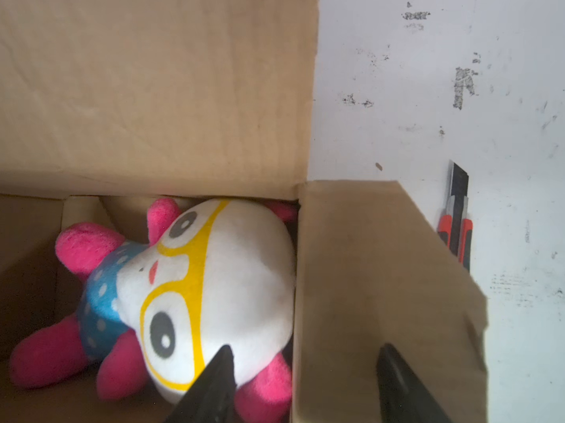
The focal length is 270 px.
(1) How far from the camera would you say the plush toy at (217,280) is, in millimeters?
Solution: 140 millimeters.
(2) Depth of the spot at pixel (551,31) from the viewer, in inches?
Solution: 10.6 inches.
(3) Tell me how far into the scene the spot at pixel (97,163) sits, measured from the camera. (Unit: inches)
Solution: 4.4 inches.
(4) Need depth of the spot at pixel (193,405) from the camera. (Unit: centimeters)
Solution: 7.0 centimeters.
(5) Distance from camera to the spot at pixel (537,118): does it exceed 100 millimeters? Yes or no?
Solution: Yes.
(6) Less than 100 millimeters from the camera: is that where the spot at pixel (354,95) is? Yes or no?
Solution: No.
